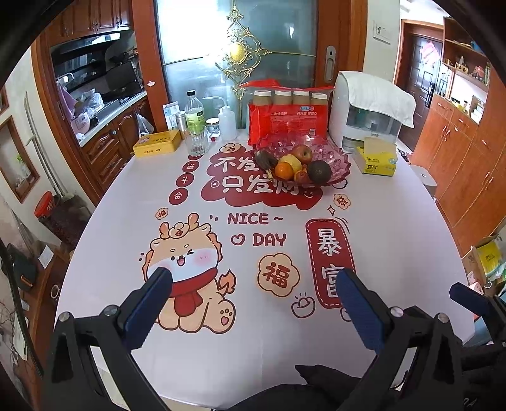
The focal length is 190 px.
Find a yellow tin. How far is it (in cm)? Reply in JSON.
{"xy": [156, 144], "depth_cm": 62.6}
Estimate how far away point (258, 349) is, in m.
0.266
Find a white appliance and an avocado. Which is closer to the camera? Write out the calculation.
White appliance: at (363, 126), depth ~ 53.0 cm
Avocado: at (319, 171), depth ~ 40.5 cm
Depths: 40.5 < 53.0
Closer: avocado
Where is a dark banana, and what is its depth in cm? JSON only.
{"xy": [265, 159], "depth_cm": 43.1}
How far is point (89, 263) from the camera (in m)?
0.361
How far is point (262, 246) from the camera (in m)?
0.396
